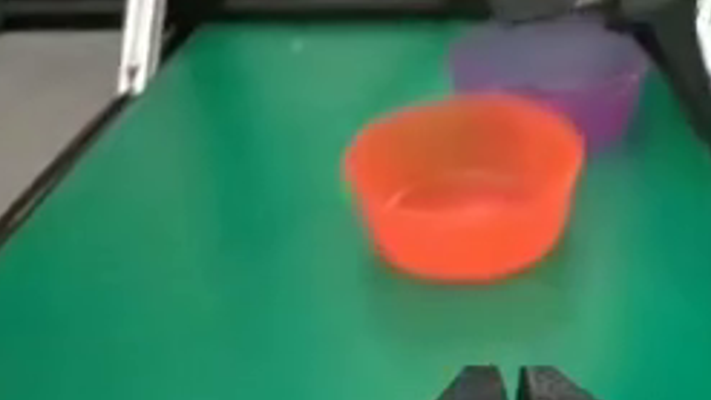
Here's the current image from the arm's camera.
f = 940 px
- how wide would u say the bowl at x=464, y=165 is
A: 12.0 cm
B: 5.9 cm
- A
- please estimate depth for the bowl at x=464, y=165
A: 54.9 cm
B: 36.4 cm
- A
